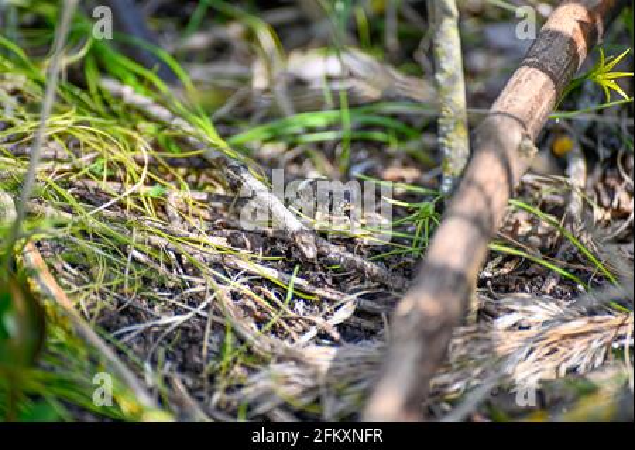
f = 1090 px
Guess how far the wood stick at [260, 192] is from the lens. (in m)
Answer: 0.761 m, roughly.
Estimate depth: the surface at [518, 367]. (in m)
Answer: Approximately 0.652 m.
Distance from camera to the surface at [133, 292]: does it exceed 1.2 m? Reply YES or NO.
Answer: NO
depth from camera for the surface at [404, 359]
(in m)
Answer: Looks like 0.565 m.
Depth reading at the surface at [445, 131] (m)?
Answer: The surface at [445, 131] sits about 0.801 m away.
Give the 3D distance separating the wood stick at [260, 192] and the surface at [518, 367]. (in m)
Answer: 0.221 m
